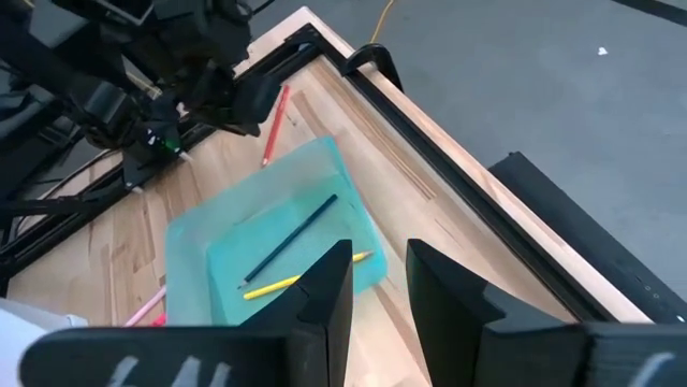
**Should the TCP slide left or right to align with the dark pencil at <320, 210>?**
Left

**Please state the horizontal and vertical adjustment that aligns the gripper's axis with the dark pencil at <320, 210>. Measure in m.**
0.052 m to the left / 0.128 m down

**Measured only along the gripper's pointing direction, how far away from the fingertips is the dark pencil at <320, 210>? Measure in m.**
0.335 m

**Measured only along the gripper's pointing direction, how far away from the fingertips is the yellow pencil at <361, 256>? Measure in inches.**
10.4 in

